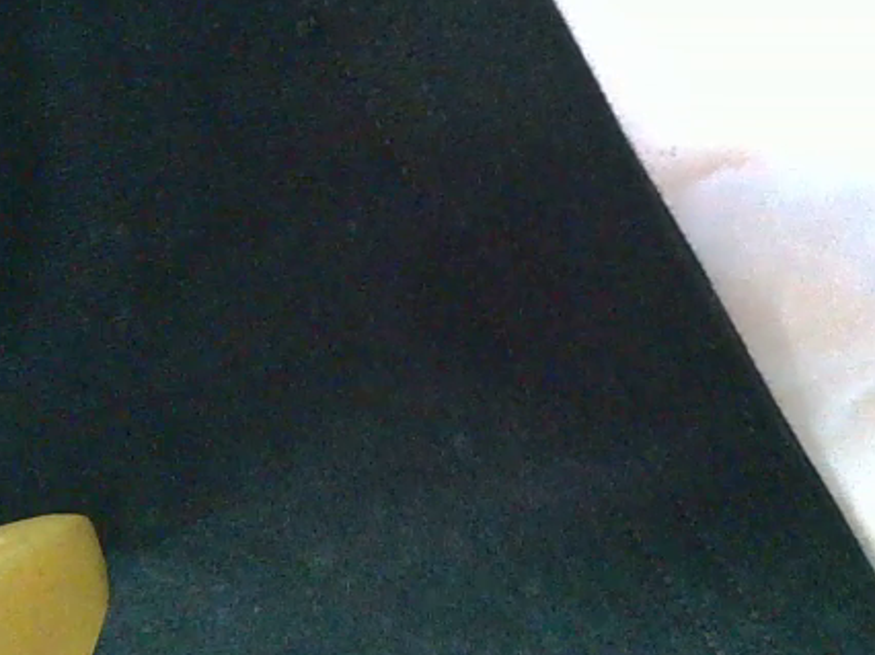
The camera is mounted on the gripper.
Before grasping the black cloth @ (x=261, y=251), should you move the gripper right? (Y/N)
N.

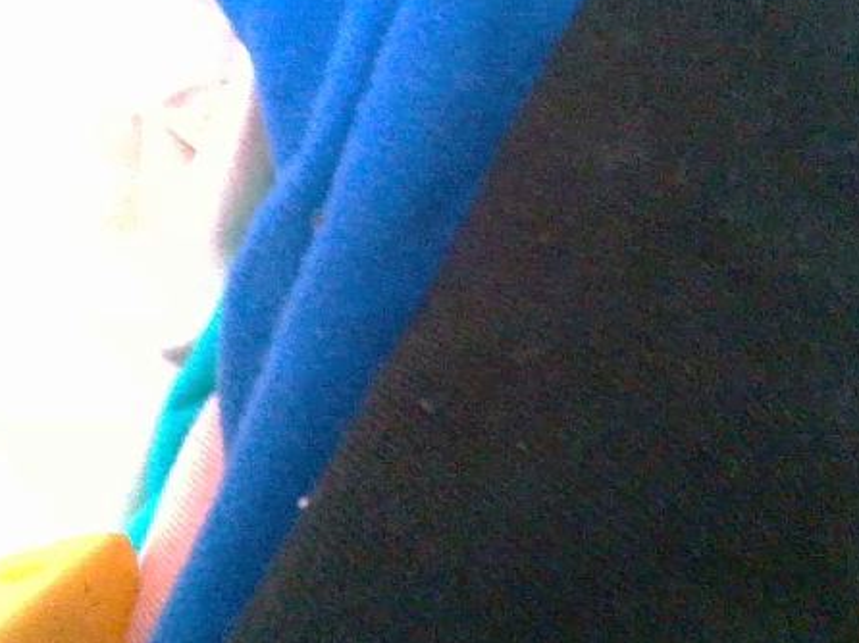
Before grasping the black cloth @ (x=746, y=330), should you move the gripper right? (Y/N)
Y.

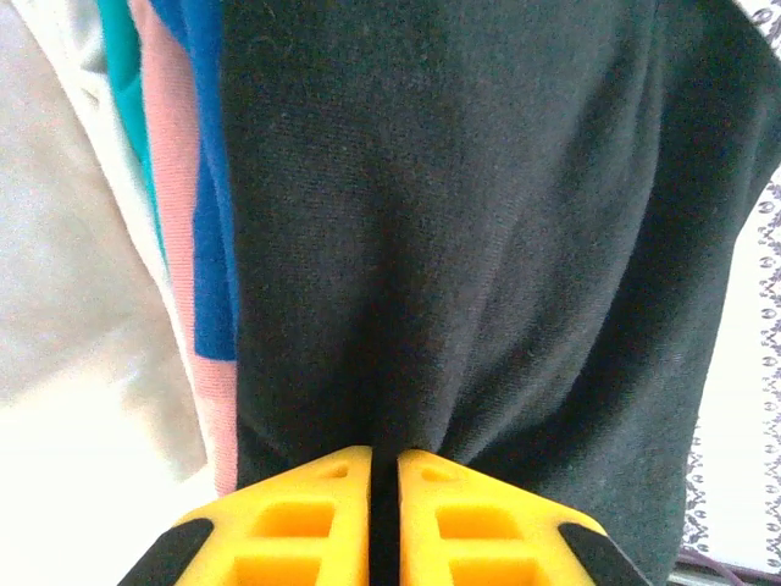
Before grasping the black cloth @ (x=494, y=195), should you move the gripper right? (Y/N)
Y.

